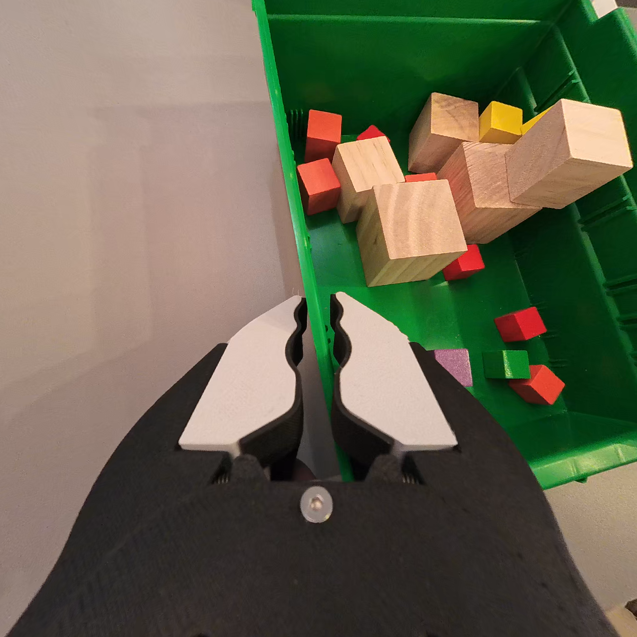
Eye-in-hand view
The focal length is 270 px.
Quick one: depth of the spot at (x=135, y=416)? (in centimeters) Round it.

17

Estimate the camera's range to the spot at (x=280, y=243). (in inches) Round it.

8

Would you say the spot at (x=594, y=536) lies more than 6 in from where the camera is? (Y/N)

Y

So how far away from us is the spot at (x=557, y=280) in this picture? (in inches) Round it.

8

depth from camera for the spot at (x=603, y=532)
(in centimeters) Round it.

20

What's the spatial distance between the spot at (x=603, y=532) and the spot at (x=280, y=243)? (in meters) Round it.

0.32

